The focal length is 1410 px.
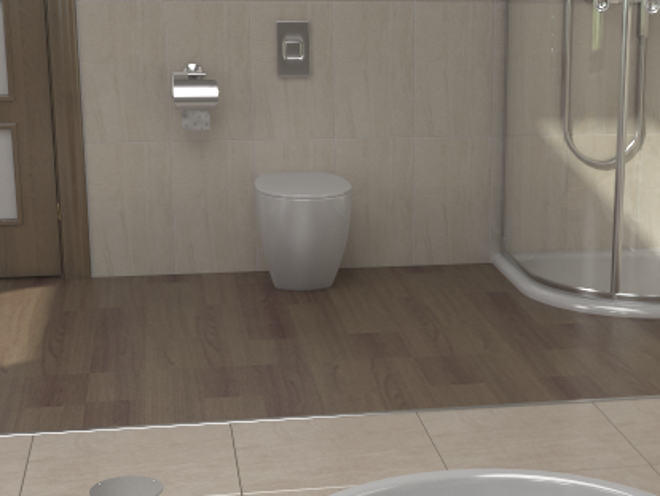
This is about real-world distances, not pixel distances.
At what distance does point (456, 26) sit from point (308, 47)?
0.56 metres

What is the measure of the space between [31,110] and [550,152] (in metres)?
1.87

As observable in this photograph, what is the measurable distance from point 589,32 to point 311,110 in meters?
1.16

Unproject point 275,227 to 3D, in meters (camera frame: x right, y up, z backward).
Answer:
(-0.19, 0.07, -4.96)

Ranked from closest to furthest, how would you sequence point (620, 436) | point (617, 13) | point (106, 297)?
point (620, 436)
point (617, 13)
point (106, 297)

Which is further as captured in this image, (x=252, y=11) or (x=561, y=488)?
(x=252, y=11)

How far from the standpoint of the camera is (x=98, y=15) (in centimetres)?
518

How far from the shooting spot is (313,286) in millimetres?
5139

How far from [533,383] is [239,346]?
96cm

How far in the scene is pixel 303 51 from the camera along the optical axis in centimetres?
528

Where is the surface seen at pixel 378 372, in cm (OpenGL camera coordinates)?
(14, -37, -418)

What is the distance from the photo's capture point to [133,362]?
14.2 ft

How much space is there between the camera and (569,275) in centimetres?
488

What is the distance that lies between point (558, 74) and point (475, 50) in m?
0.63

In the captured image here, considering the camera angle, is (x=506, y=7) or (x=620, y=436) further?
(x=506, y=7)

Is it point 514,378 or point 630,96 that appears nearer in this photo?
point 514,378

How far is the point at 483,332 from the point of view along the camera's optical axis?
459 centimetres

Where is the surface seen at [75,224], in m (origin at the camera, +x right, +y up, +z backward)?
(-0.92, 0.08, -5.31)

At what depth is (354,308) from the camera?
4.90 metres

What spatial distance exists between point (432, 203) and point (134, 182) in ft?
3.68

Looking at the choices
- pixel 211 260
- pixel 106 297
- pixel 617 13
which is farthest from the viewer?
pixel 211 260

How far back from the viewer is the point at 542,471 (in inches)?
131

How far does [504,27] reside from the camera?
536 centimetres
